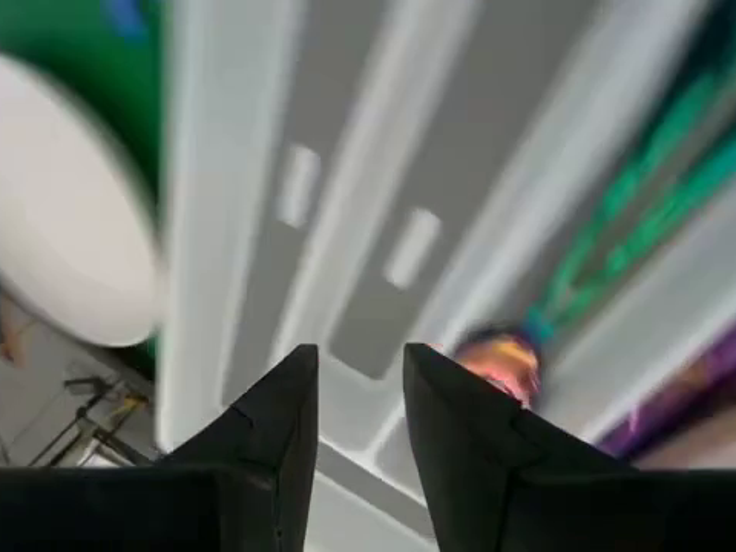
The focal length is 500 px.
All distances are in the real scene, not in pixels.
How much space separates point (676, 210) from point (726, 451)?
0.10 m

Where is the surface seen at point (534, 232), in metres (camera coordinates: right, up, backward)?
(0.060, 0.016, -0.185)

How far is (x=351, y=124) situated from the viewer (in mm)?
193

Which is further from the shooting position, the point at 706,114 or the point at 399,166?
the point at 399,166

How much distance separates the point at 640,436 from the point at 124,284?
0.29m

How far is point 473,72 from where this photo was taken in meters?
0.17

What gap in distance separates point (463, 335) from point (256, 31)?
149mm

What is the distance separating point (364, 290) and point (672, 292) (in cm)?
12.0

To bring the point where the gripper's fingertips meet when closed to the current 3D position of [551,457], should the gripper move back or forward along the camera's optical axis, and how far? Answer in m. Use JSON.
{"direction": "back", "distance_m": 0.047}

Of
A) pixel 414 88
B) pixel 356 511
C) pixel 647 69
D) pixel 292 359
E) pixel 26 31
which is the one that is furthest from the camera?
pixel 356 511

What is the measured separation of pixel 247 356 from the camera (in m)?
0.30

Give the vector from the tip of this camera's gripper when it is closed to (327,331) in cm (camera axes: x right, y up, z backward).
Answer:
(-2.2, -0.9, -15.0)

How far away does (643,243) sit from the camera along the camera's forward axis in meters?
0.17

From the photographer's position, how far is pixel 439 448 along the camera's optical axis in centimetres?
8.6

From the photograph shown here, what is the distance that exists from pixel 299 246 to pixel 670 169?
0.487 feet

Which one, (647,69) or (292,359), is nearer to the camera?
(292,359)

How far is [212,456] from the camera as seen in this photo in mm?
57

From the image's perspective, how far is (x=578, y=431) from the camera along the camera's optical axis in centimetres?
19.0

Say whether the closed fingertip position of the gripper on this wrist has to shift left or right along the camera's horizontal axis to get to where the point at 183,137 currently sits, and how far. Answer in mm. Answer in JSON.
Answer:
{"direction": "left", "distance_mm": 68}

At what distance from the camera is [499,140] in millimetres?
174

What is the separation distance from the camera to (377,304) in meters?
0.24

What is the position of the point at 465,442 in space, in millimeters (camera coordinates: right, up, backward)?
(14, -25, -75)

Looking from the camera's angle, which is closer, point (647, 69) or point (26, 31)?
point (647, 69)

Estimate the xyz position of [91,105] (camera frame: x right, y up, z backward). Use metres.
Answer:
(-0.147, 0.091, -0.250)

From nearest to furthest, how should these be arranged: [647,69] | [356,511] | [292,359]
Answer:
[292,359] < [647,69] < [356,511]

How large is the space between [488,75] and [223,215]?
4.90 inches

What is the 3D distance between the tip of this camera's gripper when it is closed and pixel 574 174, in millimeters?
104
